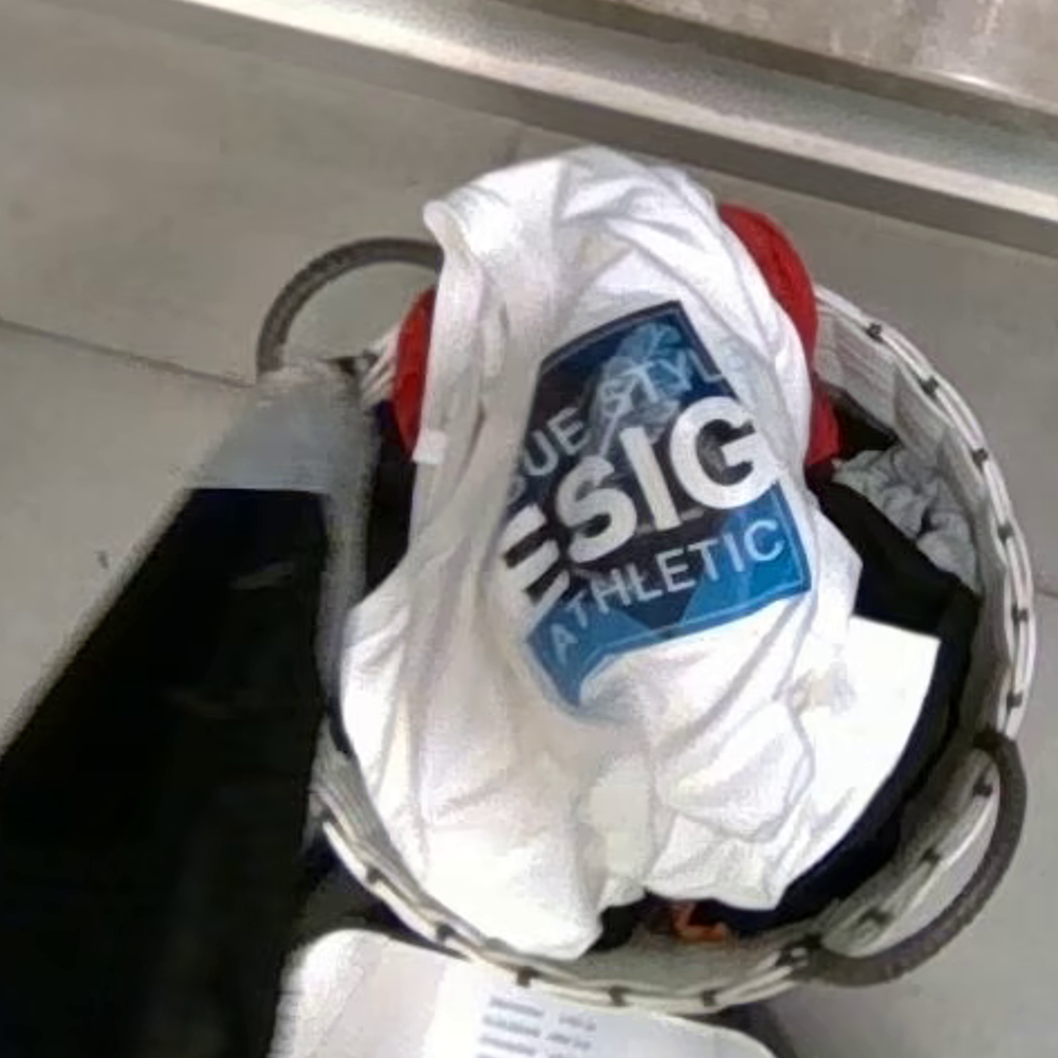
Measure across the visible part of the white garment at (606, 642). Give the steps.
Physical span ≈ 34.3 cm
Opposite edges: (465, 186), (685, 897)
Apparent span = √((685 - 465)² + (897 - 186)²) = 744 px
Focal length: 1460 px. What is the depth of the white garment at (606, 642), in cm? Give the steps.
Depth = focal length × physical span / apparent span = 1460 × 34.3 / 744 = 67.3 cm
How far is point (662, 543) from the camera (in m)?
0.606
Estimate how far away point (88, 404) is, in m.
1.046
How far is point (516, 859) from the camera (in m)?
0.636
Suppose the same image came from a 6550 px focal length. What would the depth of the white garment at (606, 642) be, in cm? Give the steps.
Depth = focal length × physical span / apparent span = 6550 × 34.3 / 744 = 302.0 cm
